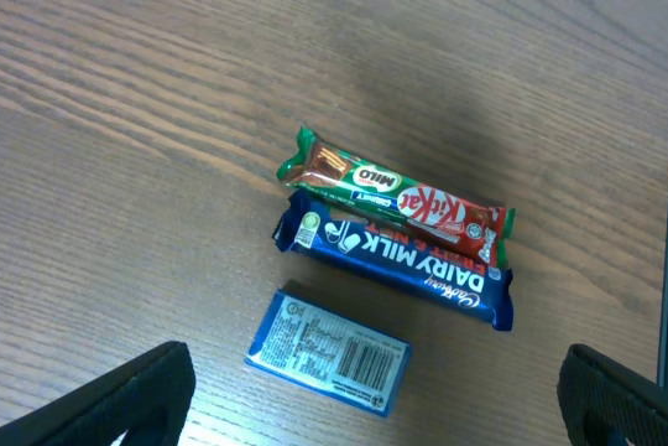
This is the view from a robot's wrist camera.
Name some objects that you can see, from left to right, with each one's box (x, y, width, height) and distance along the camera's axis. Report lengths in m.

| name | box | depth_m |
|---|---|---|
| blue chocolate bar | [273, 190, 240, 141] | 0.221 |
| green red chocolate bar | [277, 128, 238, 140] | 0.231 |

